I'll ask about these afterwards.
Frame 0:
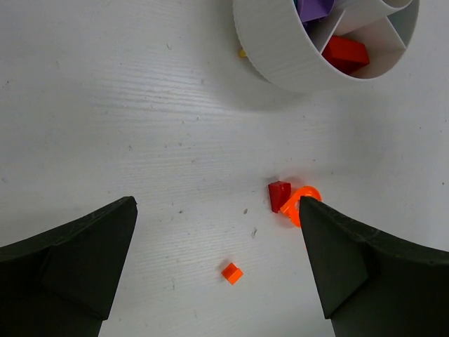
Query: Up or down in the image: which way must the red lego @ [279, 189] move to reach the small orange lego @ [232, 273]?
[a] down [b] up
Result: [a] down
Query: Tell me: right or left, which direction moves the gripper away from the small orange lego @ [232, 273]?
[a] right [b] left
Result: [b] left
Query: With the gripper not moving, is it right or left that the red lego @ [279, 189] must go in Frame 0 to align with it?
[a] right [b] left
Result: [b] left
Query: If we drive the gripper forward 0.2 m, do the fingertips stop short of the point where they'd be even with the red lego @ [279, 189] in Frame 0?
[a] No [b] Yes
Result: [a] No
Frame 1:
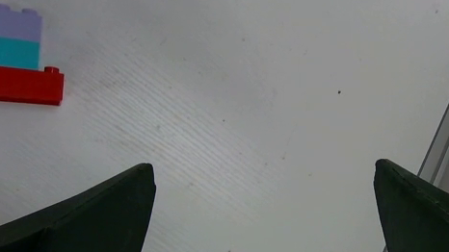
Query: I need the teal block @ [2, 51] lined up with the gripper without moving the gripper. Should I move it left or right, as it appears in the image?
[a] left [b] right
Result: [b] right
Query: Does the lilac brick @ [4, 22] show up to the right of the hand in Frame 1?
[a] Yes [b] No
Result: [b] No
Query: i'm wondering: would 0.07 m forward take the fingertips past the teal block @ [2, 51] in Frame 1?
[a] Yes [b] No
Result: [b] No
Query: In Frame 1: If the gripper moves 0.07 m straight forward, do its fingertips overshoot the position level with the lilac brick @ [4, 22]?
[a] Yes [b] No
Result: [b] No
